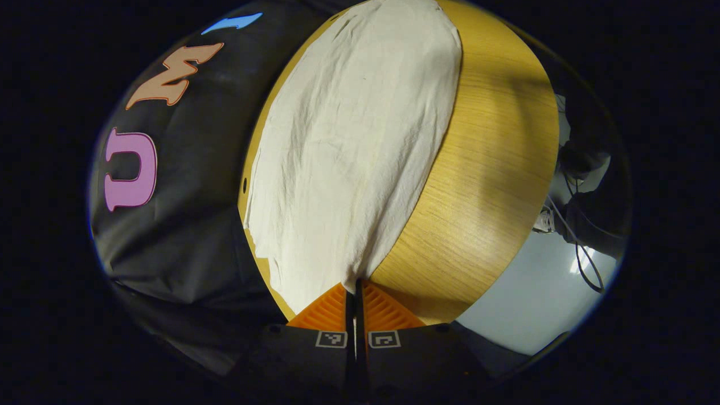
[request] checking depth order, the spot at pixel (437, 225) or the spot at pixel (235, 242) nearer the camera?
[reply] The spot at pixel (437, 225)
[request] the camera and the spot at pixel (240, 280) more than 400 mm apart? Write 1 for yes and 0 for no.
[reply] 1
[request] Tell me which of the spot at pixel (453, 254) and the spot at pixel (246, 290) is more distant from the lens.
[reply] The spot at pixel (246, 290)
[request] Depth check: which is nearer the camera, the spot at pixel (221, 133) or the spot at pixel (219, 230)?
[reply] The spot at pixel (221, 133)
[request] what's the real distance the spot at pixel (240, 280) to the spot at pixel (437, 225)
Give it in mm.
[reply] Approximately 775 mm
